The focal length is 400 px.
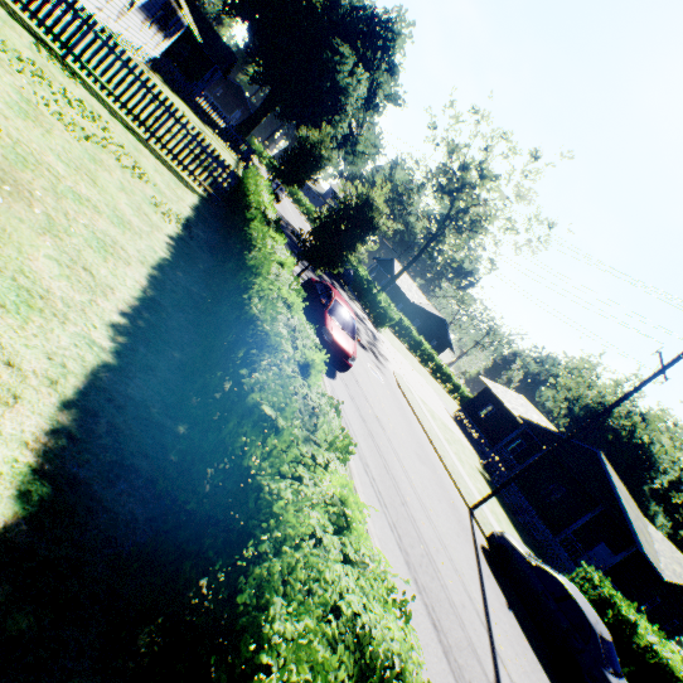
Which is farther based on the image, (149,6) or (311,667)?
(149,6)

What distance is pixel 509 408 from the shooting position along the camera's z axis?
3641cm

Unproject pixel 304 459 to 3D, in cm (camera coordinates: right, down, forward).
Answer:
(-32, 102, 356)

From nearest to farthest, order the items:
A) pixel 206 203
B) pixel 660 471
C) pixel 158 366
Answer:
1. pixel 158 366
2. pixel 206 203
3. pixel 660 471

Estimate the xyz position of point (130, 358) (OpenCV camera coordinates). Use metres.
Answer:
(-2.78, 0.22, 5.43)

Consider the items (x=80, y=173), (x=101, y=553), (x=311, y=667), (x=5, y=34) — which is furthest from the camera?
(x=5, y=34)

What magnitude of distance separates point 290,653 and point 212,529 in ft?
4.53

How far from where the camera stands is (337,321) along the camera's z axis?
44.7ft

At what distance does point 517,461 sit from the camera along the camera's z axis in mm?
34208

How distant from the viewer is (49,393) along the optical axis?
4.06 meters

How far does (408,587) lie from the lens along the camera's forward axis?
7.41m

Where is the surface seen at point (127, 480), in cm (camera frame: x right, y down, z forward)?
(-211, 137, 411)

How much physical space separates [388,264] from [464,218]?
21818mm

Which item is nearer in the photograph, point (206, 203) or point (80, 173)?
point (80, 173)

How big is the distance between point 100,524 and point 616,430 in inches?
2651

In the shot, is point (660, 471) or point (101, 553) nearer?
point (101, 553)

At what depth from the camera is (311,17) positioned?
1798 inches

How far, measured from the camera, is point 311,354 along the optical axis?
5.58m

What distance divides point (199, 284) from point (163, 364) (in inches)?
146

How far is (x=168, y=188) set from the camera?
41.0ft

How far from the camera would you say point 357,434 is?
1106cm

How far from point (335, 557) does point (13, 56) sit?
13.1m

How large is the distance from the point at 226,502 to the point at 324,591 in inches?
51.0
